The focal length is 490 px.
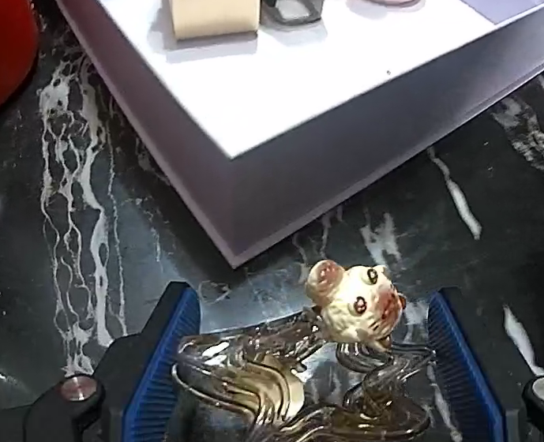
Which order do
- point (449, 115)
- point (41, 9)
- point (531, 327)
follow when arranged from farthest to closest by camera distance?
point (41, 9)
point (449, 115)
point (531, 327)

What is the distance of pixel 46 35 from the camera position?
241 millimetres

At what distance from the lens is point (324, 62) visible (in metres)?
0.23

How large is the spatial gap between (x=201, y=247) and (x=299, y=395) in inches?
3.74

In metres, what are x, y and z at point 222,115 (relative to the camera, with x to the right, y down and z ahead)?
(-0.022, -0.046, 0.208)

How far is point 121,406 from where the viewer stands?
7.7cm

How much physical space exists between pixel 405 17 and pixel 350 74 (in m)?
0.07

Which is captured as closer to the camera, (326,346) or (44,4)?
(326,346)

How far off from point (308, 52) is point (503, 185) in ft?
0.38

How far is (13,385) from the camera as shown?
0.475 ft

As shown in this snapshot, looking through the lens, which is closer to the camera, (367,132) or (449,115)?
(367,132)

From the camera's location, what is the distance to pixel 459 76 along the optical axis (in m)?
0.18

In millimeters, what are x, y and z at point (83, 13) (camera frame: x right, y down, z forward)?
(-92, -96, 203)

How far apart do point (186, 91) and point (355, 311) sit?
15.3cm

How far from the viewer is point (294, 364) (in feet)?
0.31

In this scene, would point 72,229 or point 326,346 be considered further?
point 72,229

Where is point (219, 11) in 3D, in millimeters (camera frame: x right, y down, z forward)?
(-27, -101, 219)

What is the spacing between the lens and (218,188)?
0.481ft

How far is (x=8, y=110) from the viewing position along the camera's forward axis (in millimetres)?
210

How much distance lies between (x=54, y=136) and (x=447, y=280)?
0.18 meters

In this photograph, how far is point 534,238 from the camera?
18.4cm

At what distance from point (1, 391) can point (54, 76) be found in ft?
0.51

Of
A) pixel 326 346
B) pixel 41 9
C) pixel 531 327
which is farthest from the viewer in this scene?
pixel 41 9
